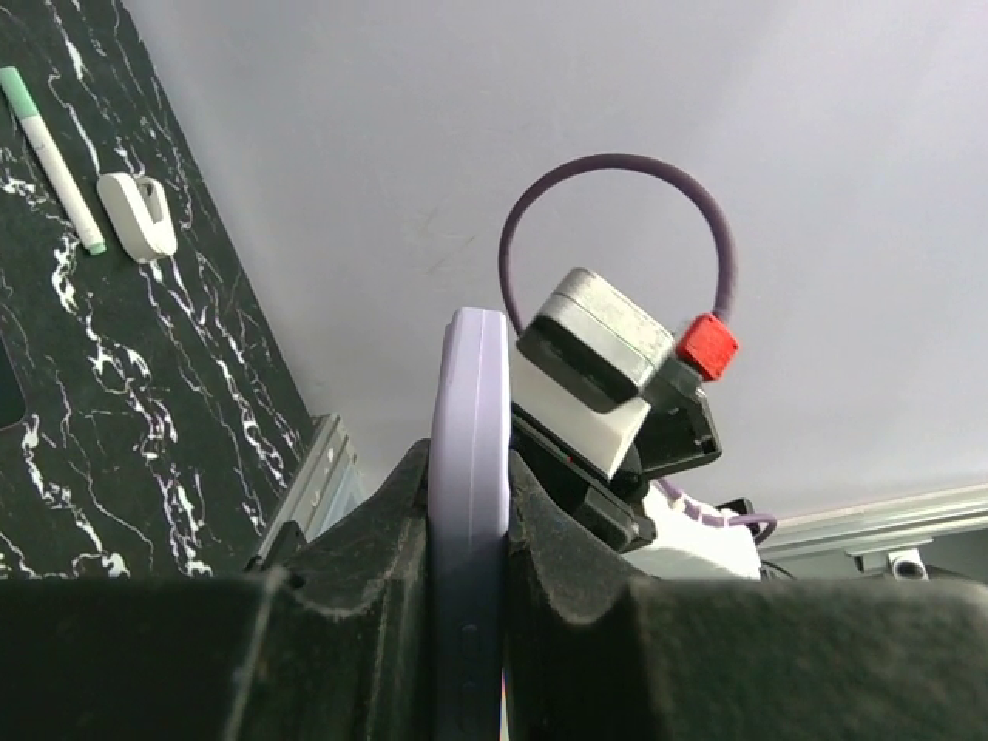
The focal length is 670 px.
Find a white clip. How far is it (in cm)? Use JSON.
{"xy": [131, 196], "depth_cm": 48.6}
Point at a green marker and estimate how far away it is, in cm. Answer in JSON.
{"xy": [10, 77], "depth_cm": 41.5}
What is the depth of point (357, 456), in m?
0.842
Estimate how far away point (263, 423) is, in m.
0.649
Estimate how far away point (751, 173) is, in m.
0.645
